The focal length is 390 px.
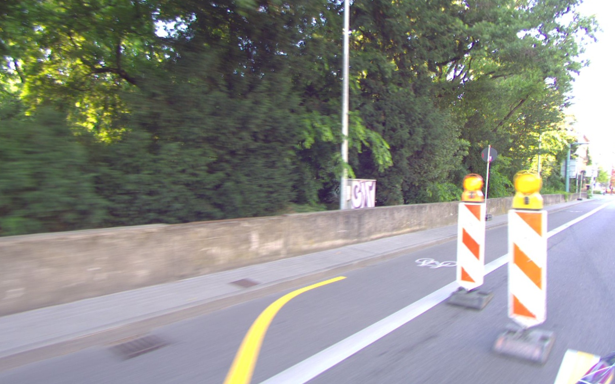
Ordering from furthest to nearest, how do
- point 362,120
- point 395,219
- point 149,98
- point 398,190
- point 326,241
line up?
point 398,190 → point 362,120 → point 395,219 → point 326,241 → point 149,98

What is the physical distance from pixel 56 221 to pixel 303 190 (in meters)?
6.93

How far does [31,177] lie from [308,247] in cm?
487

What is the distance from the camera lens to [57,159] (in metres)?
5.13

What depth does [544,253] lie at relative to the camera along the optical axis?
895 centimetres

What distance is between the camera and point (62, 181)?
503 centimetres

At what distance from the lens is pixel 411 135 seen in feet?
41.9

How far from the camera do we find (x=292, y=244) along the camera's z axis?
749cm

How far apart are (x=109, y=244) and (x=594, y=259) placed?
9.01m

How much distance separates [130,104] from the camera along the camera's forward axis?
6.52 m

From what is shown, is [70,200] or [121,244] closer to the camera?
[121,244]

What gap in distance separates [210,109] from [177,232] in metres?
3.16

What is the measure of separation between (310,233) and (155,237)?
11.3ft

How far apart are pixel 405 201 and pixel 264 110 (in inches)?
274

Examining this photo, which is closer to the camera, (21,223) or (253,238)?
(21,223)

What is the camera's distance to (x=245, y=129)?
25.8 feet

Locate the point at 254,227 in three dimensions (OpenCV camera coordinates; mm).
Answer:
(-906, 587, 6708)

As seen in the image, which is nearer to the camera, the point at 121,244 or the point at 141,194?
the point at 121,244

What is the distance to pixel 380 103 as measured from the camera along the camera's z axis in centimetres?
1238

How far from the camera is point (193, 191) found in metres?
7.93

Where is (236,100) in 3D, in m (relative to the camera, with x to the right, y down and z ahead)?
(-1.54, -1.91, 8.33)

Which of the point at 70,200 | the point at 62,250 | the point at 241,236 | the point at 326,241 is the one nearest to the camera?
the point at 62,250

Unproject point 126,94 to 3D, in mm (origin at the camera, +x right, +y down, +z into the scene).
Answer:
(-3078, -1590, 6424)
